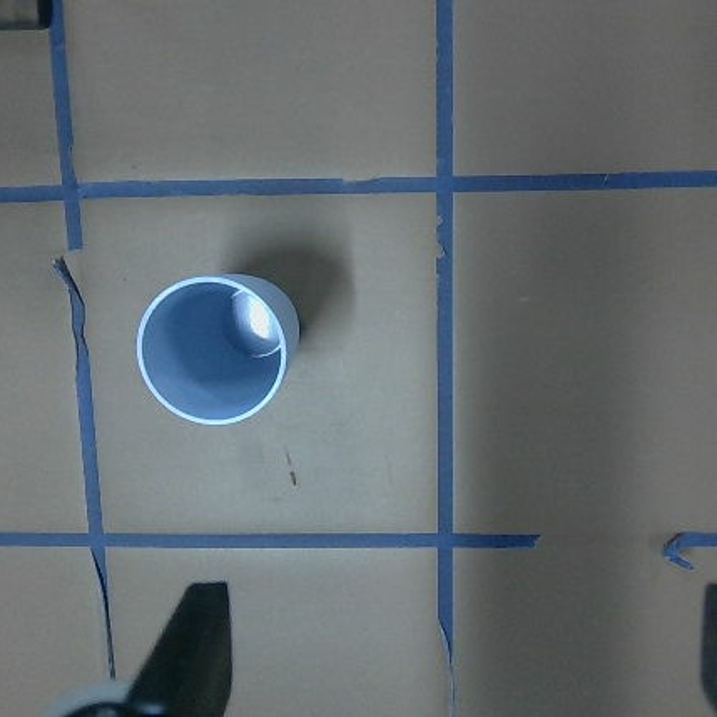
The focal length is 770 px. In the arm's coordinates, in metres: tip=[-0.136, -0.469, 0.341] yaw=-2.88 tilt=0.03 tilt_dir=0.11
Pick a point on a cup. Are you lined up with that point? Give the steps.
Cup: pixel (219, 336)
Where the gripper would land: (439, 354)
Gap right in the image ≈ -0.141 m
Gap up in the image ≈ 0.014 m
Image right, in the arm's axes = (cos(yaw), sin(yaw)) = (cos(-2.88), sin(-2.88)) = (-0.966, -0.259)
Image up, in the arm's axes = (-sin(yaw), cos(yaw)) = (0.259, -0.966)
Move = gap right × image right + gap up × image up = -0.141 × (-0.966, -0.259) + 0.014 × (0.259, -0.966) = (0.140, 0.023) m
Goal = tip + move = (-0.136, -0.469) + (0.140, 0.023) = (0.004, -0.446) m
Length of the move = √(0.140² + 0.023²) = 0.142 m
Lined up (within 0.02 m)? 0.142 ≥ 0.02, so no
